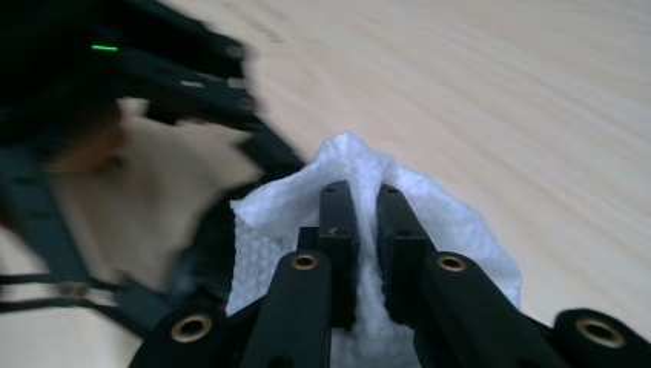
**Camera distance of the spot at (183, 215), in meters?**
~0.17 m.

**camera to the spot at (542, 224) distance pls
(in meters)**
~0.16 m.

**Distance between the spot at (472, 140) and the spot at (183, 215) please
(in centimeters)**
~16 cm.

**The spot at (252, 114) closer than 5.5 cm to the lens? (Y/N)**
N.

